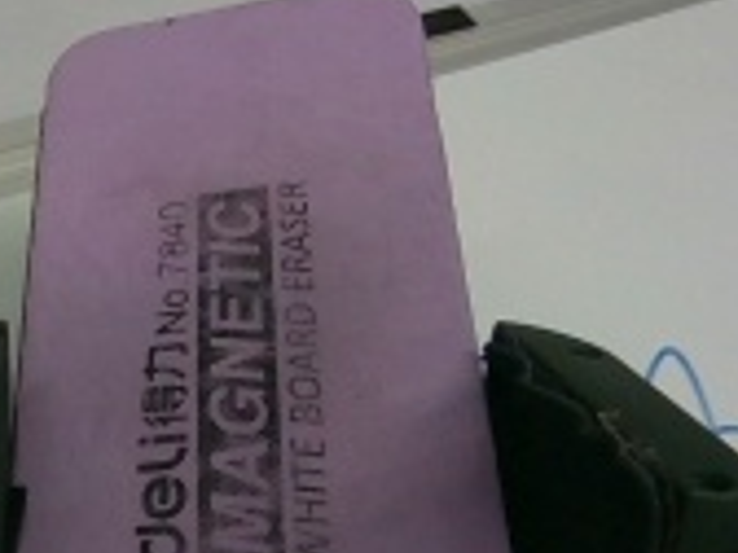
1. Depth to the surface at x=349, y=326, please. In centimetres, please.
~9.4 cm
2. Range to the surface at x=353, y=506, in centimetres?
~8.6 cm
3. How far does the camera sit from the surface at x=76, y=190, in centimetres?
~10.3 cm
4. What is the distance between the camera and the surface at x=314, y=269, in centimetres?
~9.6 cm
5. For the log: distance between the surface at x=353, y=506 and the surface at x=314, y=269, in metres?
~0.024 m
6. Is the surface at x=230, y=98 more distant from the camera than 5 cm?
yes
